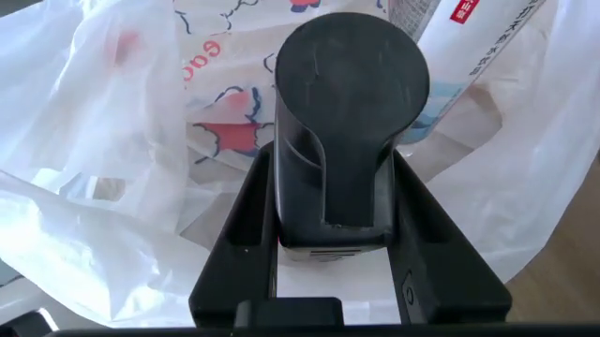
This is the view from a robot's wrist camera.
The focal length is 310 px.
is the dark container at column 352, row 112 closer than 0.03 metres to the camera No
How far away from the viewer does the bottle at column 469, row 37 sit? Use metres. I'd estimate 0.127 metres.
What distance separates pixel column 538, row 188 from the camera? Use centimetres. Close to 14.8 centimetres.
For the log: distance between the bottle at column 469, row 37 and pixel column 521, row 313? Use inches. ~7.0 inches
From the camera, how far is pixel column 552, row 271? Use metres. The depth is 0.209 metres.
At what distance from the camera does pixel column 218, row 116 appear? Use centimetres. Approximately 22.0 centimetres.
